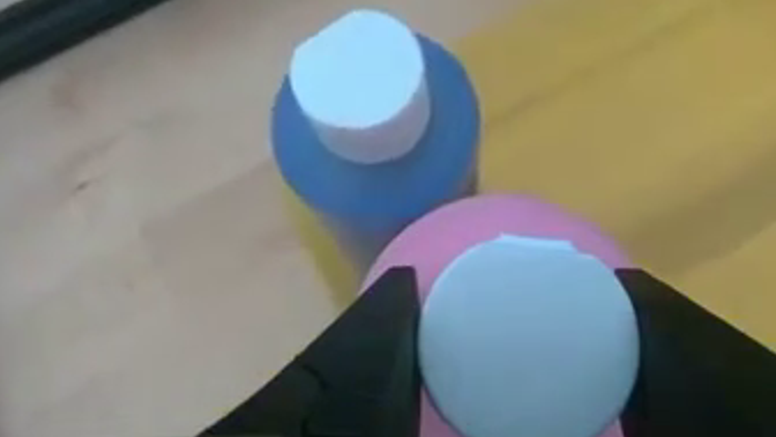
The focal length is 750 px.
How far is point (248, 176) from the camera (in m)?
0.316
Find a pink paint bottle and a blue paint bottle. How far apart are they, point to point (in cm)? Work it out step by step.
Pink paint bottle: pixel (502, 354), depth ≈ 9.1 cm
Blue paint bottle: pixel (379, 121), depth ≈ 16.2 cm
Gap in the image plane ≈ 4.0 cm
Depth gap = 16.2 - 9.1 = 7.1 cm
Total distance = √(gap in the image plane² + depth gap²) = √(4.0² + 7.1²) = 8.1 cm
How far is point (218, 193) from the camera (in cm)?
31.4
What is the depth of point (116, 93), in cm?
33.0
